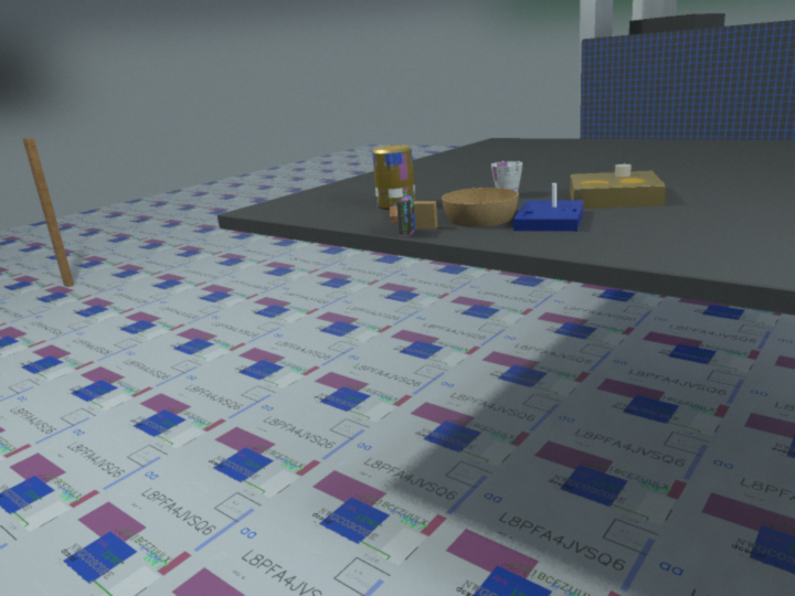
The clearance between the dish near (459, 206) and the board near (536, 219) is 0.8 centimeters.
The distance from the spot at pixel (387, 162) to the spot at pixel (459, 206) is 21.3 centimeters.
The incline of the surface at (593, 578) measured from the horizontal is 0 degrees.
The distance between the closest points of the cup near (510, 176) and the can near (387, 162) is 14.8 centimeters.
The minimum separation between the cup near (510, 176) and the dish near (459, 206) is 8.9 centimeters.
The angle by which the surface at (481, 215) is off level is 74 degrees.
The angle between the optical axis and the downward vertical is 69 degrees.
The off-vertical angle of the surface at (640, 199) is 0 degrees.
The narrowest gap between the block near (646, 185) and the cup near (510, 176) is 9.1 centimeters.
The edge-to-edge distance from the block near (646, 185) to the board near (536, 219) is 1.8 centimeters.
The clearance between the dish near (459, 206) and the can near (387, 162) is 11.2 centimeters.
